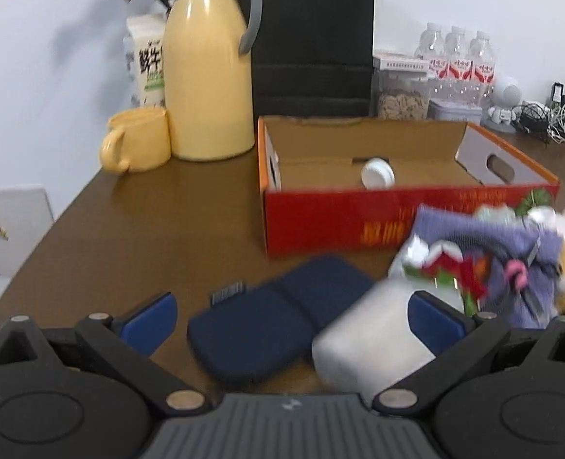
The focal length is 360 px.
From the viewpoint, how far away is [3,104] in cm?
70.2

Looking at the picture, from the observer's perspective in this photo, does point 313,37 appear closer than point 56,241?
No

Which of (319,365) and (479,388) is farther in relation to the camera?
(319,365)

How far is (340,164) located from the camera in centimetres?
51.7

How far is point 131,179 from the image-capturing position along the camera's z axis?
1.632 feet

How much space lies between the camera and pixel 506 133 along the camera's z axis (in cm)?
71.0

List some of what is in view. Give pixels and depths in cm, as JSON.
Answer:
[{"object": "red cardboard box", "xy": [344, 216], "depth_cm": 31.2}, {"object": "navy pouch", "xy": [281, 318], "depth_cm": 23.5}, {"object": "pale grey pouch", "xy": [368, 342], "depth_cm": 19.6}, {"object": "brown table", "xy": [179, 220], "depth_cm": 39.7}, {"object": "yellow thermos jug", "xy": [205, 75], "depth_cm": 47.6}, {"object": "black paper bag", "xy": [310, 36], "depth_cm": 58.2}]

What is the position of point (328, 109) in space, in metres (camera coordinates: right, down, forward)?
(0.086, -0.223, 0.648)

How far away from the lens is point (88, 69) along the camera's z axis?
685 millimetres

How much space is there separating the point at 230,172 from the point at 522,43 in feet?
2.547

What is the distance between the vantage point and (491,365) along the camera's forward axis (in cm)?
7.8

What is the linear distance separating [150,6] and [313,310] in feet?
2.337

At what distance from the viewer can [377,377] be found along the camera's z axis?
17.9 cm

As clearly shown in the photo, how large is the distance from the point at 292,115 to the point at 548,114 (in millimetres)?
637

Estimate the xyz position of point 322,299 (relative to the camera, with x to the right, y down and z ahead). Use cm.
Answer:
(2.7, 4.9, 24.7)

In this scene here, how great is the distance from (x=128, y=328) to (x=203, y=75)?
0.453 metres

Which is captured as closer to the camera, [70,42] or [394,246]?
[394,246]

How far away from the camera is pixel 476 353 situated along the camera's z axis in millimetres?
75
